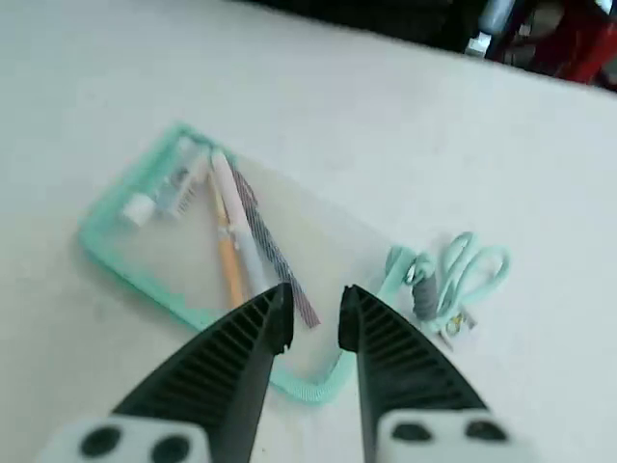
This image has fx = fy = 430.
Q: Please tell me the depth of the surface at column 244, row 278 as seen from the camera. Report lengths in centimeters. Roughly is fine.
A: About 33 centimeters.
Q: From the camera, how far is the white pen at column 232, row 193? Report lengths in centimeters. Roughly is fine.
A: The camera is 36 centimeters from the white pen at column 232, row 193.
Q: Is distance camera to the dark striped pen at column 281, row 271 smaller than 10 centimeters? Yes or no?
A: No.
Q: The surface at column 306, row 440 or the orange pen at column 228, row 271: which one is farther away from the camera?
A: The more distant is the orange pen at column 228, row 271.
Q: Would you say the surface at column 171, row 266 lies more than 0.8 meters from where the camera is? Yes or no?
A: No.
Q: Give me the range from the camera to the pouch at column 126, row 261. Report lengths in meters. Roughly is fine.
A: The pouch at column 126, row 261 sits about 0.32 meters away.
